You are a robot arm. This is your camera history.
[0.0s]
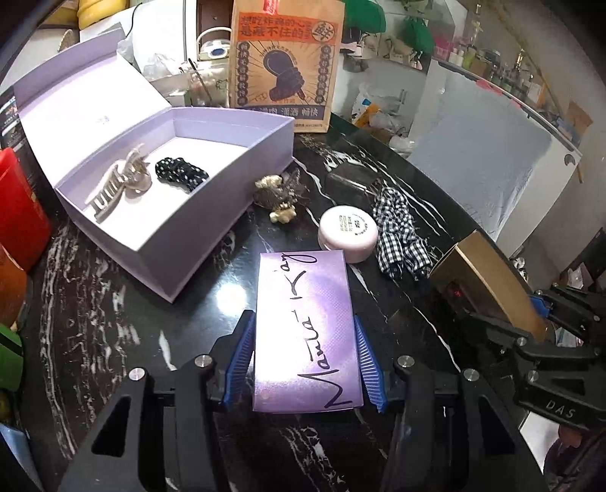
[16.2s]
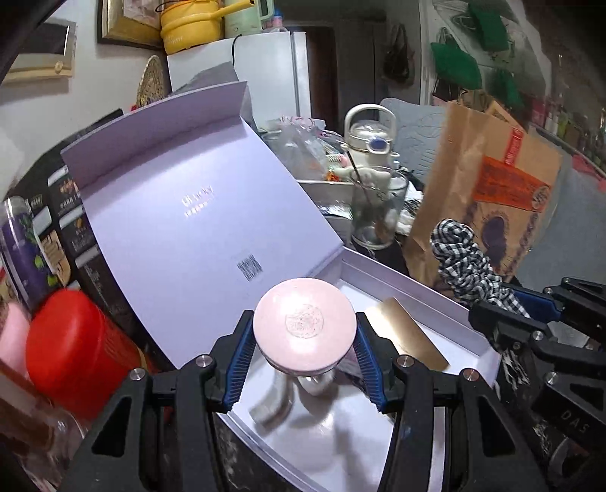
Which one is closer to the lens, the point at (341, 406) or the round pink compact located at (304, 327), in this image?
the round pink compact located at (304, 327)
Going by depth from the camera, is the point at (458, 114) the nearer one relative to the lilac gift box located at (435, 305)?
yes
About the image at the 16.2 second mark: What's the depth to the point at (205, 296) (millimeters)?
189 mm
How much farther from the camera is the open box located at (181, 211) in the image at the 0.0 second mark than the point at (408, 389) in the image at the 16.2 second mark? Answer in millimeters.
74 mm
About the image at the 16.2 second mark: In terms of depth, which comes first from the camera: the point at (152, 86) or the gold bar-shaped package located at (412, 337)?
the gold bar-shaped package located at (412, 337)
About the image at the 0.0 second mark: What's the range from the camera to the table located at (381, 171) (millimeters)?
285 mm
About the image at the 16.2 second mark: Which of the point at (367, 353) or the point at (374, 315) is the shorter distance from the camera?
the point at (367, 353)
